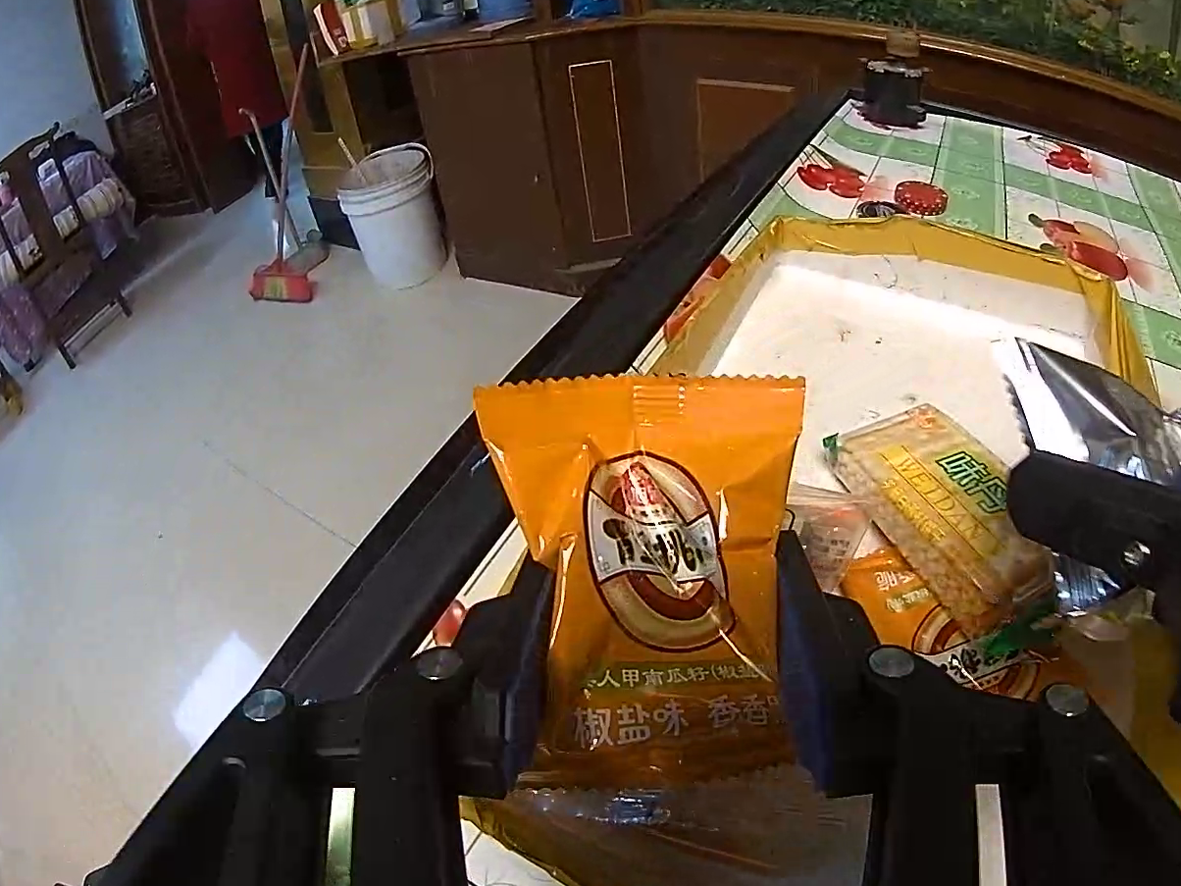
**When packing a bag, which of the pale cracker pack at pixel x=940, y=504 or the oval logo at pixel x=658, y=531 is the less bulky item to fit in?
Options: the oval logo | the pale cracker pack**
the oval logo

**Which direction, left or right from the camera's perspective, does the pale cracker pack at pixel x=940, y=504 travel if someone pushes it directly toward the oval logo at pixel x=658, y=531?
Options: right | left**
left

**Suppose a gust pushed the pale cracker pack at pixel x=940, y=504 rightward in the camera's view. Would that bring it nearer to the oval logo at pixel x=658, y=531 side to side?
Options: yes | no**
no

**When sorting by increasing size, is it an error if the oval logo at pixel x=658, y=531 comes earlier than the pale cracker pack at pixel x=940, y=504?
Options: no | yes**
no

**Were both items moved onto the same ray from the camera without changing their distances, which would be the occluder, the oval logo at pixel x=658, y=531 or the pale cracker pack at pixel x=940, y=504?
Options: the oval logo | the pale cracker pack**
the oval logo

